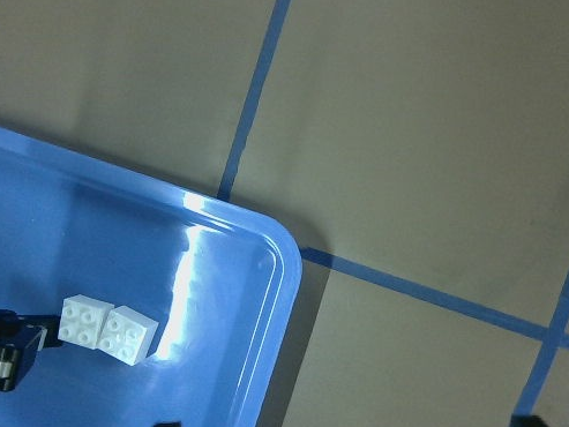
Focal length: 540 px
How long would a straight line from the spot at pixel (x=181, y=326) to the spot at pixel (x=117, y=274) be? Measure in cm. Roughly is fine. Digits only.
7
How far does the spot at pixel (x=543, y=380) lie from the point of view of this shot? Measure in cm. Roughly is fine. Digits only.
35
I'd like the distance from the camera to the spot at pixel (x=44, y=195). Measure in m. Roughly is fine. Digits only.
0.43
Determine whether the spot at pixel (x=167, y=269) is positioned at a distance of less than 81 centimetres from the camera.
Yes.
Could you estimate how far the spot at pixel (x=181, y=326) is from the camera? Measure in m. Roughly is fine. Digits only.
0.41
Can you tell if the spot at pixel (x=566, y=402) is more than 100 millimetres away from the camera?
Yes.
